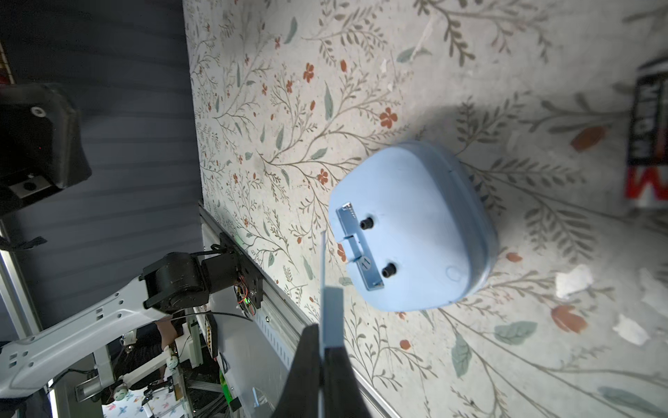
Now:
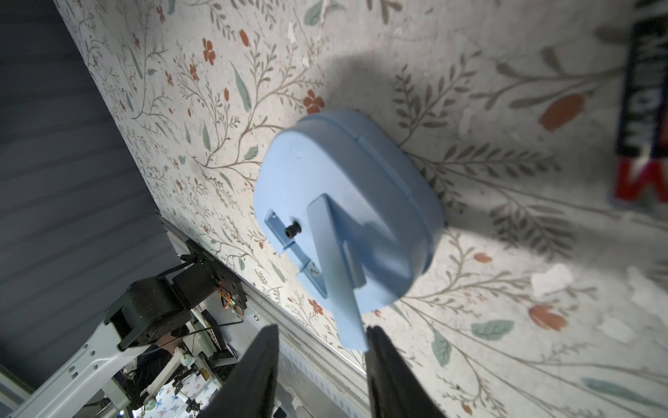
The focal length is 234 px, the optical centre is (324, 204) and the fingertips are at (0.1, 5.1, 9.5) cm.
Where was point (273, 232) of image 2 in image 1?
[340, 223]
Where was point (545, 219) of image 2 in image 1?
[571, 223]
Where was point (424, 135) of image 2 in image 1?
[477, 148]
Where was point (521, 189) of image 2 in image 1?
[552, 196]
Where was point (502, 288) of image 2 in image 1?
[529, 287]
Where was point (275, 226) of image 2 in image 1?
[343, 217]
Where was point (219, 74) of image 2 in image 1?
[311, 90]
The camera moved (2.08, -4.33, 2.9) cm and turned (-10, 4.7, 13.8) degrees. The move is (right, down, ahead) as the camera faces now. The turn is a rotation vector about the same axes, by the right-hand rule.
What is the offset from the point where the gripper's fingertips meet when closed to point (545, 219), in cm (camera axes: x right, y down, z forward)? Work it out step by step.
Match in image 1: (571, 223)
Lens distortion: small
With the camera's turn undone = (571, 223) rotated by (10, -4.7, -13.8) degrees = (531, 128)
Parallax in y = 128 - 219 = -91 px
Pixels from centre = 128 - 204 = -76 px
Depth = (focal length * move down - pixels from centre * move ahead) / parallax = (234 * (-4.33) - (-76) * 2.9) / (-91) = (-1013.22 - (-220.4)) / (-91) = -792.82 / (-91) = 8.7 cm
Right of the camera = (x - centre x) * depth / focal length = (545 - 324) * 8.7 / 234 = 8.2 cm
Down from the camera = (y - centre y) * depth / focal length = (219 - 204) * 8.7 / 234 = 0.6 cm
Offset = (right, down, depth) - fingertips = (8.2, 0.6, 8.7) - (0.1, 5.1, 9.5) = (8.1, -4.5, -0.8) cm
If I closed now, would that point be between the fingertips? no
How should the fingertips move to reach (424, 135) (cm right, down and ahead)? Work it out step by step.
Match in image 1: (477, 148)
Lens distortion: small
With the camera's turn undone = (477, 148) rotated by (10, -4.7, -13.8) degrees = (438, 72)
Parallax in y = 72 - 135 = -63 px
Pixels from centre = 72 - 204 = -132 px
Depth = (focal length * move down - pixels from centre * move ahead) / parallax = (234 * (-4.33) - (-132) * 2.9) / (-63) = (-1013.22 - (-382.8)) / (-63) = -630.42 / (-63) = 10.0 cm
Right of the camera ≈ 4.3 cm
Down from the camera ≈ -2.7 cm
Offset = (right, down, depth) - fingertips = (4.3, -2.7, 10.0) - (0.1, 5.1, 9.5) = (4.2, -7.8, 0.5) cm
If I closed now, would that point be between the fingertips? no
